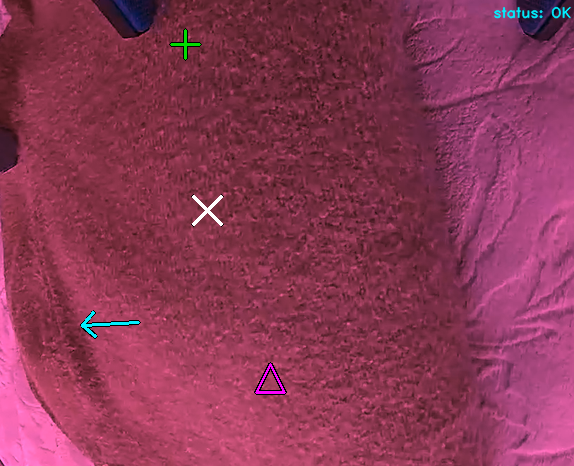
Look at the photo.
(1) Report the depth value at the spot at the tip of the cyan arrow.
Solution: ~6.1 inches
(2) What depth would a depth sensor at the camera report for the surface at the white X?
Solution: ~4.2 inches
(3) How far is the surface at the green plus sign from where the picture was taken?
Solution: ~4.2 inches
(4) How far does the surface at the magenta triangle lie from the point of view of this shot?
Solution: ~4.2 inches
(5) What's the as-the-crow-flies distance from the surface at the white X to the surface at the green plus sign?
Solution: ~1.8 inches
